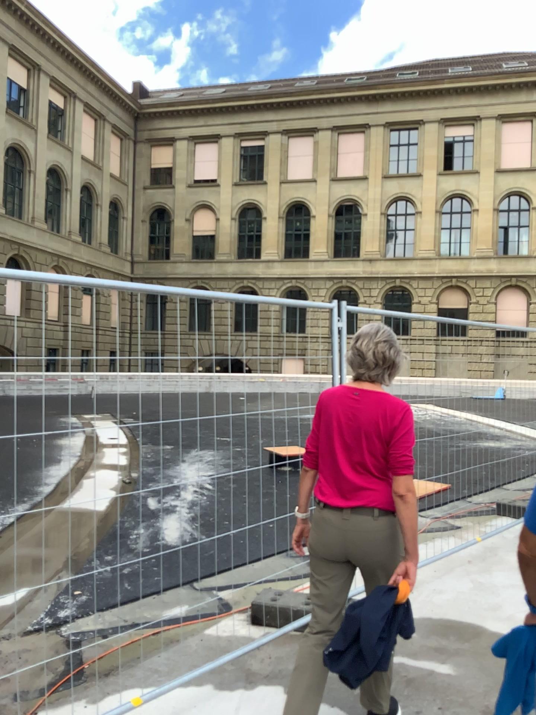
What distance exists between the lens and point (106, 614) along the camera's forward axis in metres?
3.74

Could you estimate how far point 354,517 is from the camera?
7.62 ft

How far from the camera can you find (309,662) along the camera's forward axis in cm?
230

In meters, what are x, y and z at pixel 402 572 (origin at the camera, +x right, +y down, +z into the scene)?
(0.51, 0.83, 2.26)

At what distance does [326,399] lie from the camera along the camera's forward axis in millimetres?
2445

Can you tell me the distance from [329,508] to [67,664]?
180 cm

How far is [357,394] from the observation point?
2.39 m

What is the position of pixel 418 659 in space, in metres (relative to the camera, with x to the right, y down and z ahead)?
(0.82, 1.67, 3.24)

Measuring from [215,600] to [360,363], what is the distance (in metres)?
2.35

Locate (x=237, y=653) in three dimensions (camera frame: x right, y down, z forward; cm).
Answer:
(-17, 163, 322)

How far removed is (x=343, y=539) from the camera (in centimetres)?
233

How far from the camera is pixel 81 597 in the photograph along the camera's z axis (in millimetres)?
3818

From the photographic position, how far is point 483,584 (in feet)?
13.7

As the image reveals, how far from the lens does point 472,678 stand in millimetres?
3000
